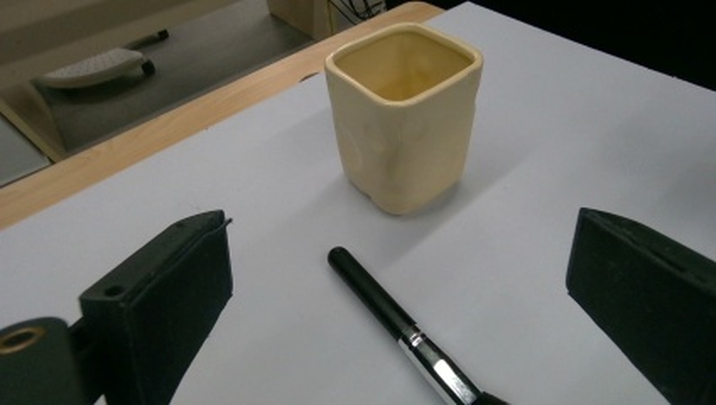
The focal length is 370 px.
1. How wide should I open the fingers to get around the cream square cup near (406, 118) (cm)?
Maybe 9.6 cm.
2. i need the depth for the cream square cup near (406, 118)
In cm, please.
Looks like 20.5 cm.
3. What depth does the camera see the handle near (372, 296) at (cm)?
It's about 23.0 cm away.
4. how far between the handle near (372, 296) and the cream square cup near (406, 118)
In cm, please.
Just about 11.0 cm.
